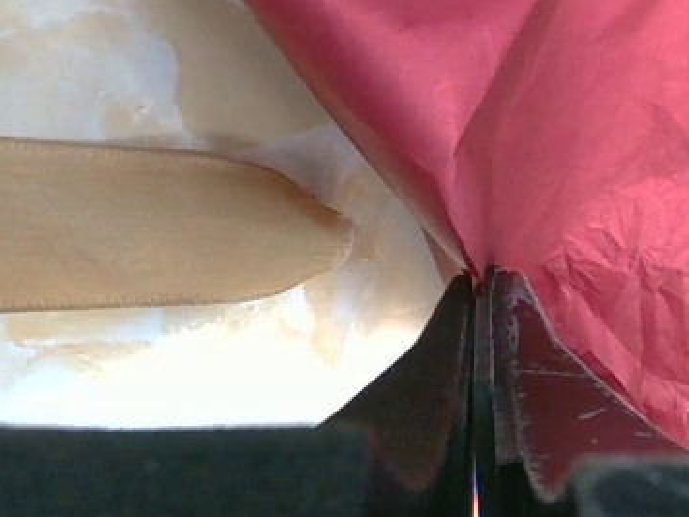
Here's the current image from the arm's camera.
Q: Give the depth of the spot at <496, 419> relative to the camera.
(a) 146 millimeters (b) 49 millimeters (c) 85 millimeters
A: c
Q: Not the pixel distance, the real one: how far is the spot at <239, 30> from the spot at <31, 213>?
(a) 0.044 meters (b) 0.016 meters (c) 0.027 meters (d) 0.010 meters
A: a
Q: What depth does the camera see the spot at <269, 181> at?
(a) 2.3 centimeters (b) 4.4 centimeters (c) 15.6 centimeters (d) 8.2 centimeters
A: c
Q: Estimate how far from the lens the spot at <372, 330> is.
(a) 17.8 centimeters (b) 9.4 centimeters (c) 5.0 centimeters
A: a
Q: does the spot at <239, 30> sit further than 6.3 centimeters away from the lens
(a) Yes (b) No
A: a
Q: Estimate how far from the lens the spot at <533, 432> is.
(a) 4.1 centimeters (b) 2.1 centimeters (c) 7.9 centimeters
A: c
